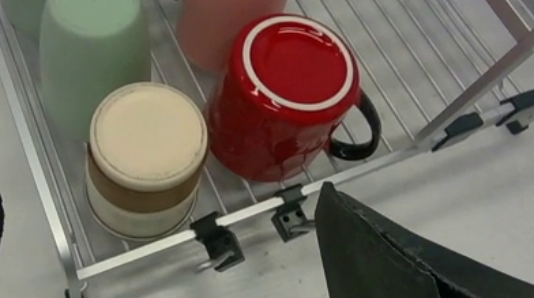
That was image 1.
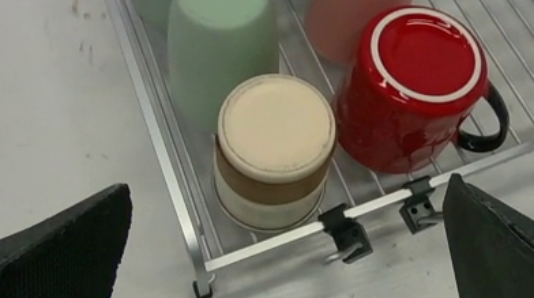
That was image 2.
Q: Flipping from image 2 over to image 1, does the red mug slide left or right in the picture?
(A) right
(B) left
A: B
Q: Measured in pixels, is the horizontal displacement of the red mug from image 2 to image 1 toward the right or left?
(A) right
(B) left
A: B
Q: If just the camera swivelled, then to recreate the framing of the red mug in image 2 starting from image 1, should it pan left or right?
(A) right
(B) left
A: B
